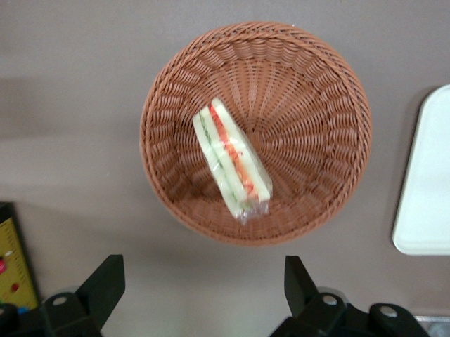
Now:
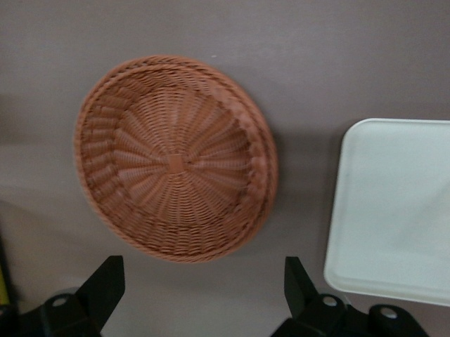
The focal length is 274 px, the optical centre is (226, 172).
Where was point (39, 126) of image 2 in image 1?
[78, 112]
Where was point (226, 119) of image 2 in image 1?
[307, 91]
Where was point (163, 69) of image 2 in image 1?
[256, 38]
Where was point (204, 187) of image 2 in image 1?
[279, 166]
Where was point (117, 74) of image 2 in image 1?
[201, 44]
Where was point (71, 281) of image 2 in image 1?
hidden
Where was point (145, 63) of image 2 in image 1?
[234, 32]
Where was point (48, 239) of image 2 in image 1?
[87, 241]
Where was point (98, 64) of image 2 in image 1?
[157, 37]
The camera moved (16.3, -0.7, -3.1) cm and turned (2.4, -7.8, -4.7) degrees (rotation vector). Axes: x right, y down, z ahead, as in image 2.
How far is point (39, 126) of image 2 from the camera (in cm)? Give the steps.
Same point in image 1: (78, 112)
Lens distortion: small
Without the rotation = (78, 112) rotated by (-2.4, 7.8, 4.7) degrees = (129, 117)
Parallax in x = 129 - 39 = 90 px
Pixels from centre = 129 - 226 = -97 px
Depth = (focal length * move right - pixels from centre * move ahead) / parallax = (274 * 16.3 - (-97) * (-3.1)) / 90 = (4466.2 - 300.7) / 90 = 4165.5 / 90 = 46.3 cm
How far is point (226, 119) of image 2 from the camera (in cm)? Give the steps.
Same point in image 1: (307, 91)
Lens distortion: small
Without the rotation = (307, 91) rotated by (-2.4, 7.8, 4.7) degrees = (355, 108)
Parallax in x = 355 - 226 = 129 px
Pixels from centre = 355 - 226 = 129 px
Depth = (focal length * move right - pixels from centre * move ahead) / parallax = (274 * 16.3 - 129 * (-3.1)) / 129 = (4466.2 - (-399.9)) / 129 = 4866.1 / 129 = 37.7 cm
